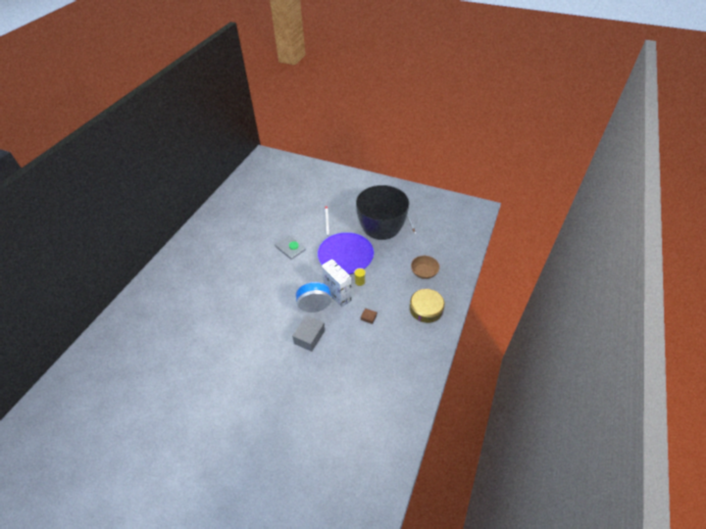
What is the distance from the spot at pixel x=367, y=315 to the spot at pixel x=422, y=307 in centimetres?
13

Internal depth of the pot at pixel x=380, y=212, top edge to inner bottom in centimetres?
9

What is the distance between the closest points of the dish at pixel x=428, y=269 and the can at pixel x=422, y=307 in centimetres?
4

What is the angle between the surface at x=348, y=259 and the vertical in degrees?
90

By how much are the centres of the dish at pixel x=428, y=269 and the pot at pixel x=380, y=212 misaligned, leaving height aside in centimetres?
21

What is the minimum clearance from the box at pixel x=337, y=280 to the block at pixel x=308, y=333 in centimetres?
8

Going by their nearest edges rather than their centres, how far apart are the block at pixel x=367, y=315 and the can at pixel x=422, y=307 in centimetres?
8

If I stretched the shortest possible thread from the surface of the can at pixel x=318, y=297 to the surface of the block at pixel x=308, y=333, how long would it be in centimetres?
3

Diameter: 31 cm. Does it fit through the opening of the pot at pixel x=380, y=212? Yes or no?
No

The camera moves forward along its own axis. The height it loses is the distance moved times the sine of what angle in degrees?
49

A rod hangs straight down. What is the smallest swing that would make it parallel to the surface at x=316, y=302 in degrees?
0

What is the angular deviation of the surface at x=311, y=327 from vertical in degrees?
90

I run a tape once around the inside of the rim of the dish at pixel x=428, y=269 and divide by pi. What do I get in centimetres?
7

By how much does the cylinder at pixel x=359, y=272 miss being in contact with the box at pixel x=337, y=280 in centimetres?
4

